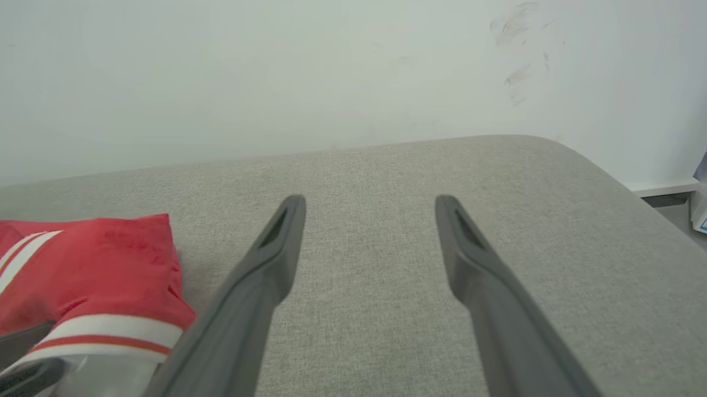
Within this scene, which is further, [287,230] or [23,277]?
[23,277]

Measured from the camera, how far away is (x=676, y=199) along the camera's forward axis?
2.513 ft

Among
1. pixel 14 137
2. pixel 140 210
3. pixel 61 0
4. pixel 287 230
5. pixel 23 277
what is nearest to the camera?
pixel 287 230

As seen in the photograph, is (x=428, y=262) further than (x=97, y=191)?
No

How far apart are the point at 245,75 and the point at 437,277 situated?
483mm

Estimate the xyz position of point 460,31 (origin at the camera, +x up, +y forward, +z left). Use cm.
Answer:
(28.4, 53.2, -18.0)

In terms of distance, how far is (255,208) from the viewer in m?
0.33

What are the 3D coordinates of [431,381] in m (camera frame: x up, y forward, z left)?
(-0.107, 0.193, -0.046)

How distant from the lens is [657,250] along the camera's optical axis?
260 mm

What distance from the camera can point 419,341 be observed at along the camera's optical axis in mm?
211

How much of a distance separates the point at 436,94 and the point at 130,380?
0.58m

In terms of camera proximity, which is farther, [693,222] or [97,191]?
[693,222]

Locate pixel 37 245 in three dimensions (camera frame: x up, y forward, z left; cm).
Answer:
(-2.6, 17.8, 17.3)

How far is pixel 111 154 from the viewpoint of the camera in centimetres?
63.3

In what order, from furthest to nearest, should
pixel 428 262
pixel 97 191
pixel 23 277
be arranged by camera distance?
pixel 97 191 → pixel 428 262 → pixel 23 277

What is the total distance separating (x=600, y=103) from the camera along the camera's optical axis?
24.31 inches

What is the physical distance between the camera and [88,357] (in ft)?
0.47

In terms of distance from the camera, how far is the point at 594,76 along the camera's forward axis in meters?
0.58

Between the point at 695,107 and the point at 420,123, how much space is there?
23.46 inches

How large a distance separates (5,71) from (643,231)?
924 millimetres

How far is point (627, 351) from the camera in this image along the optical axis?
7.72 inches

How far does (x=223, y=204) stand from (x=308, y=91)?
1.030ft

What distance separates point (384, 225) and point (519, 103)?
18.81 inches
